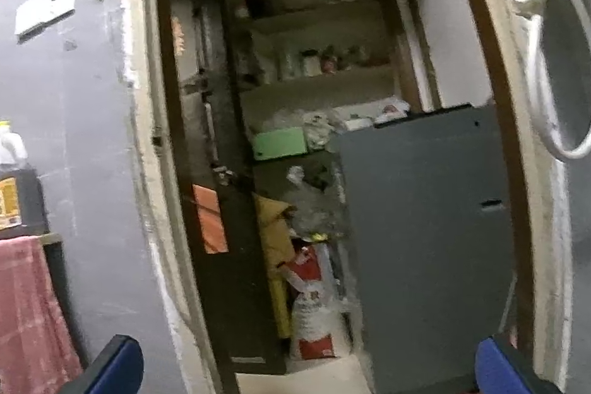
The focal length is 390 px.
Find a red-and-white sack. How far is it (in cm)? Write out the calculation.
Pixel: (316, 334)
Edge pixels: (309, 246), (321, 358)
Apparent size = √((321 - 309)² + (358 - 246)²) = 113 px
Physical size ≈ 47.7 cm
Depth = focal length · physical size / apparent size = 390 · 47.7 / 113 = 164.6 cm
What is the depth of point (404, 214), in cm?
99.2
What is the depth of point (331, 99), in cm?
188.2
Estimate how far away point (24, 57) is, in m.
0.63
